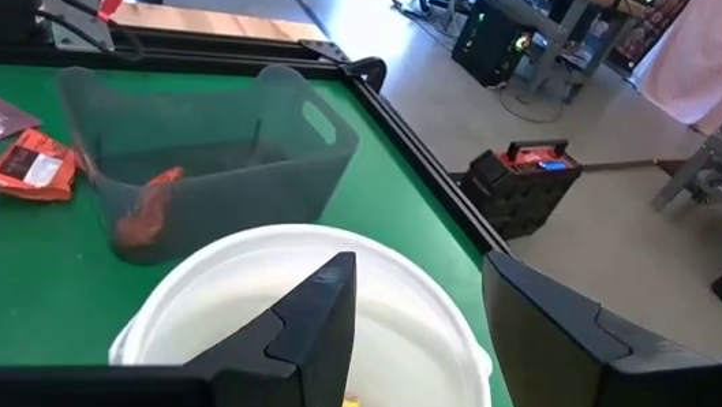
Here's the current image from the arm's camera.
Input: Give me the depth of the spot at (89,309). In cm, please. A rough figure will do. Say it as you would aloud.
Output: twenty-nine centimetres
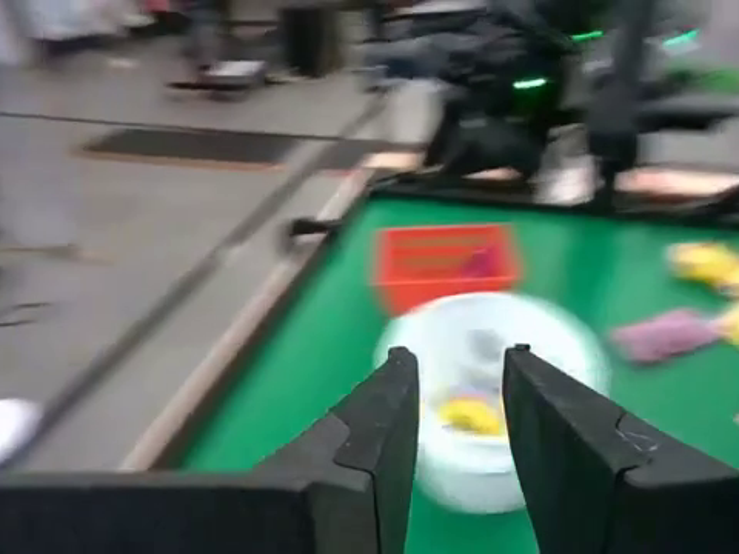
Input: Give me the depth of the spot at (63,417). In cm, please. A rough figure will do. Say it as you would aloud.
Output: one hundred sixty-seven centimetres
